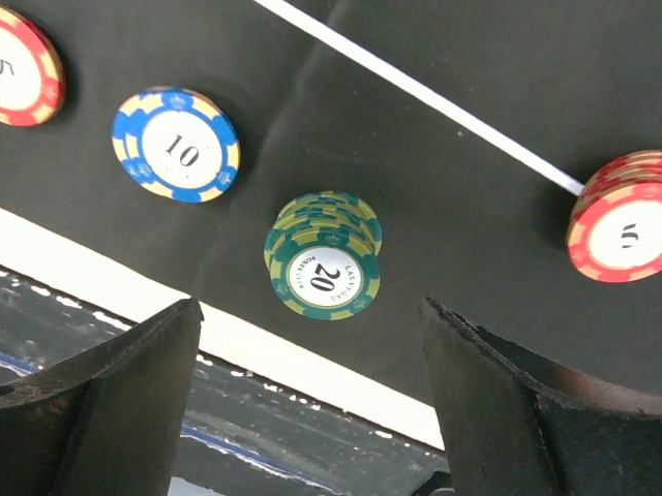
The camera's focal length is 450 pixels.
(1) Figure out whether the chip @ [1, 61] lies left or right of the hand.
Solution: left
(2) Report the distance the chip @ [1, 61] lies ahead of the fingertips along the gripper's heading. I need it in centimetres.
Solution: 6.9 centimetres
